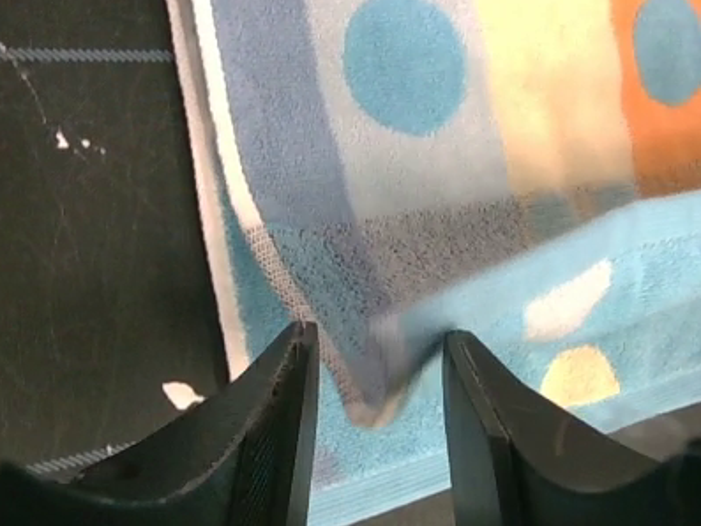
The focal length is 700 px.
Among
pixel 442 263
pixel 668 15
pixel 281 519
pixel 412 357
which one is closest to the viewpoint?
pixel 281 519

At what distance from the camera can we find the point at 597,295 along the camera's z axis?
7.45 inches

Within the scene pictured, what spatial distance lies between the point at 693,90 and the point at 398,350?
0.196 meters

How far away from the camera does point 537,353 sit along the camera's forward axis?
0.244m

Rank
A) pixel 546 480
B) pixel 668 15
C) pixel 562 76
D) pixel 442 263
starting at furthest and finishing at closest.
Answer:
pixel 668 15 → pixel 562 76 → pixel 442 263 → pixel 546 480

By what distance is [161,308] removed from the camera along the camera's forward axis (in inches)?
7.81

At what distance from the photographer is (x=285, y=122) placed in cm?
20.1

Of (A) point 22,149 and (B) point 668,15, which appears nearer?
(A) point 22,149

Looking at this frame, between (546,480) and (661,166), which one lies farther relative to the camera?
(661,166)

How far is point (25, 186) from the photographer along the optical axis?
0.184 meters

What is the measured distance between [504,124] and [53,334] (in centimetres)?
15.3

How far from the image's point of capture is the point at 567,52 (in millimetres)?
244

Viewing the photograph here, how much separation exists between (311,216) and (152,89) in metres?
0.056

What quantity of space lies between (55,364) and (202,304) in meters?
0.041

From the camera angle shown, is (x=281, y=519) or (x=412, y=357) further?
(x=412, y=357)

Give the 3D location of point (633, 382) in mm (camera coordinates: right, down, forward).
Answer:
(112, 47, 267)

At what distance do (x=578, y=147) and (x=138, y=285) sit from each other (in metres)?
0.158

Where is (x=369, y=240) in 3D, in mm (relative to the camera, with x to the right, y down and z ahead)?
(6, -7, 212)

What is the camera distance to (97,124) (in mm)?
190

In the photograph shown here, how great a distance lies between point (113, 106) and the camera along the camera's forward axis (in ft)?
0.630

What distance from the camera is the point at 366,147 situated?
212 mm

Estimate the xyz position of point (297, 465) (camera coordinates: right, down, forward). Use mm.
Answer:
(-9, 34, 118)

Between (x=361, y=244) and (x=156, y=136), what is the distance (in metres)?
0.066
